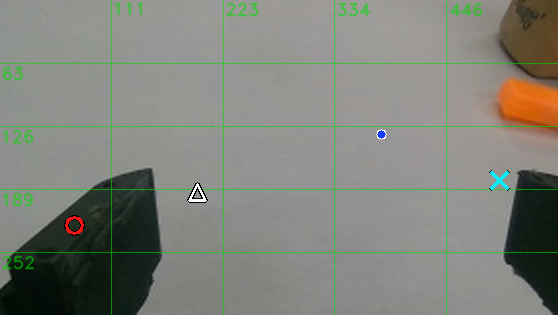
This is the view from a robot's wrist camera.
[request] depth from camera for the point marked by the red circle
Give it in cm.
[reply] Looking through the camera, the point marked by the red circle is about 7.1 cm away.
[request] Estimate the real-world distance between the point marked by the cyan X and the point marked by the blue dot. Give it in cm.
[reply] As the crow flies, the point marked by the cyan X to the point marked by the blue dot is 6.7 cm.
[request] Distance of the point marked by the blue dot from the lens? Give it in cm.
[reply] Measured from the camera, the point marked by the blue dot is 23.9 cm away.
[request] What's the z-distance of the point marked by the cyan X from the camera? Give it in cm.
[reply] The depth of the point marked by the cyan X is 22.0 cm.
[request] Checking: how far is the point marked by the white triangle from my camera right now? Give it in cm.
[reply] From the lens, the point marked by the white triangle is about 19.3 cm away.
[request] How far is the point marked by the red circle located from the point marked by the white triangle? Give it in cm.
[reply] The point marked by the red circle and the point marked by the white triangle sit about 12.2 cm from each other.
